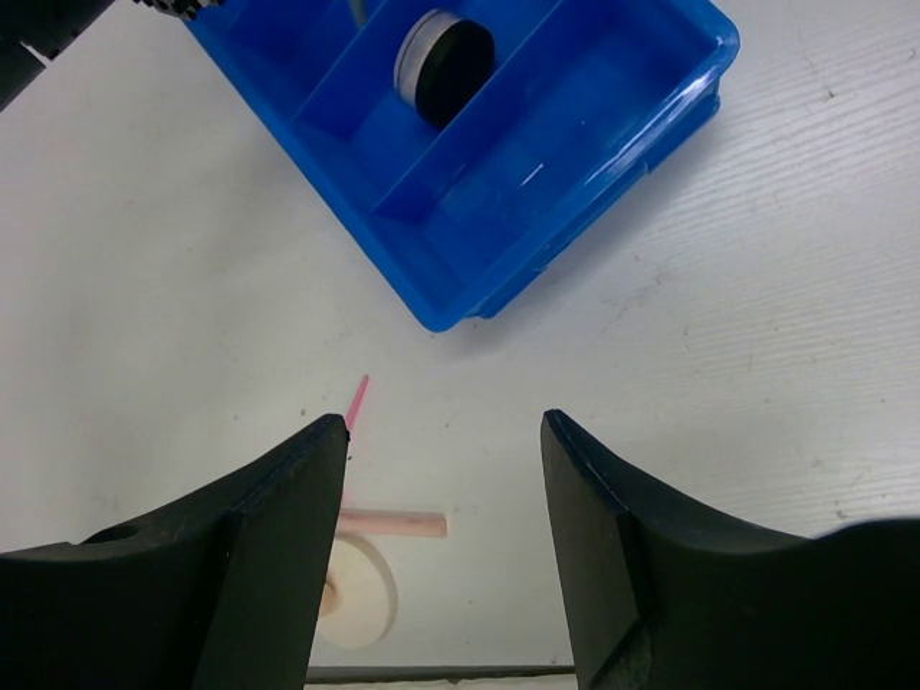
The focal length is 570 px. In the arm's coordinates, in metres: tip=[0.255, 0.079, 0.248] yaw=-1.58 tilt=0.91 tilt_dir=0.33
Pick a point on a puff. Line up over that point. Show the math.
Puff: at (360, 590)
Where the gripper would land: (598, 366)
Error right in the picture ~ -0.176 m
Error up in the picture ~ -0.170 m
Picture right, in the arm's axes = (cos(yaw), sin(yaw)) = (cos(-1.58), sin(-1.58)) = (-0.009, -1.000)
Picture up, in the arm's axes = (-sin(yaw), cos(yaw)) = (1.000, -0.009)
Move = error right * picture right + error up * picture up = -0.176 * (-0.009, -1.000) + (-0.170) * (1.000, -0.009) = (-0.168, 0.178) m
Goal = tip + move = (0.255, 0.079) + (-0.168, 0.178) = (0.087, 0.257) m
Length of the move = sqrt((-0.168)**2 + 0.178**2) = 0.245 m
Lined up to begin with (within 0.02 m)? 0.245 >= 0.02, so no
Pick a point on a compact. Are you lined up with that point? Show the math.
Compact: at (447, 59)
Where the gripper would land: (598, 366)
Error right in the picture ~ -0.069 m
Error up in the picture ~ 0.174 m
Picture right, in the arm's axes = (cos(yaw), sin(yaw)) = (cos(-1.58), sin(-1.58)) = (-0.009, -1.000)
Picture up, in the arm's axes = (-sin(yaw), cos(yaw)) = (1.000, -0.009)
Move = error right * picture right + error up * picture up = -0.069 * (-0.009, -1.000) + 0.174 * (1.000, -0.009) = (0.175, 0.067) m
Goal = tip + move = (0.255, 0.079) + (0.175, 0.067) = (0.430, 0.146) m
Length of the move = sqrt(0.175**2 + 0.067**2) = 0.187 m
Lined up (within 0.02 m)? 0.187 >= 0.02, so no
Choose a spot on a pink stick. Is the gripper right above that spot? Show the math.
Pink stick: at (358, 400)
Where the gripper would land: (598, 366)
Error right in the picture ~ -0.176 m
Error up in the picture ~ -0.027 m
Picture right, in the arm's axes = (cos(yaw), sin(yaw)) = (cos(-1.58), sin(-1.58)) = (-0.009, -1.000)
Picture up, in the arm's axes = (-sin(yaw), cos(yaw)) = (1.000, -0.009)
Move = error right * picture right + error up * picture up = -0.176 * (-0.009, -1.000) + (-0.027) * (1.000, -0.009) = (-0.025, 0.176) m
Goal = tip + move = (0.255, 0.079) + (-0.025, 0.176) = (0.230, 0.255) m
Length of the move = sqrt((-0.025)**2 + 0.176**2) = 0.178 m
Lined up (within 0.02 m)? 0.178 >= 0.02, so no
